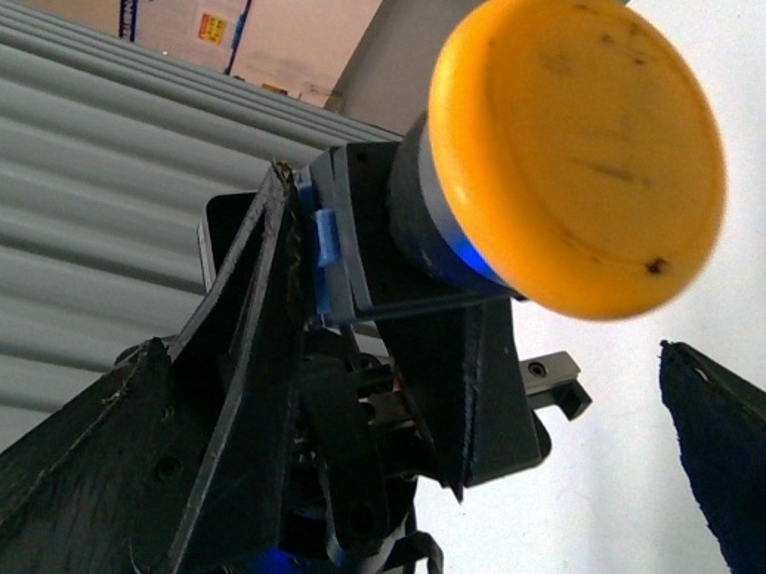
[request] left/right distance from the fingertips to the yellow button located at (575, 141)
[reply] My estimate is 1.4 cm right.
